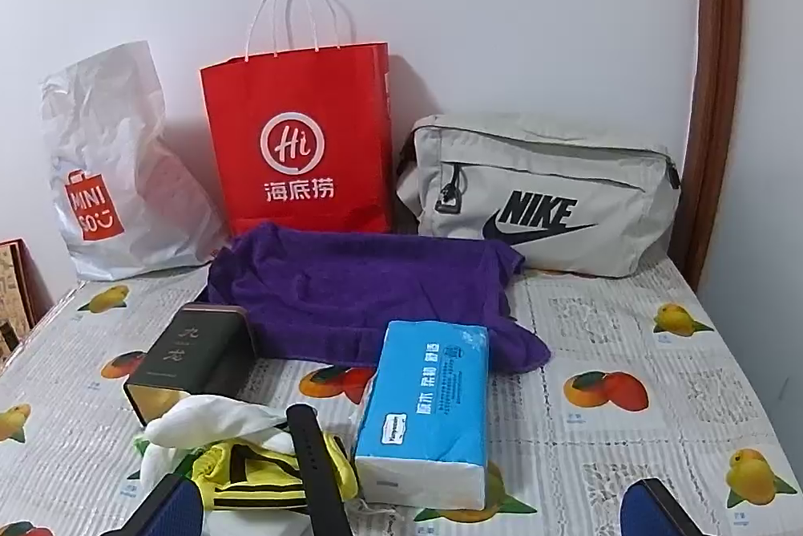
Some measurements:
(1) In physical terms, which is narrower: the Nike bag @ [578, 199] or the blue tissue pack @ [422, 435]?
Solution: The blue tissue pack.
(2) Is the blue tissue pack @ [422, 435] supposed to come closer to the camera or go farther from the camera to get to the Nike bag @ [578, 199]?
Solution: Farther.
(3) Which way, left or right, should the blue tissue pack @ [422, 435] be dragged across the image to reach the Nike bag @ [578, 199]?
Solution: Right.
(4) On the screen, to get to the blue tissue pack @ [422, 435], which vertical direction does the Nike bag @ [578, 199] need to take?
Solution: Down.
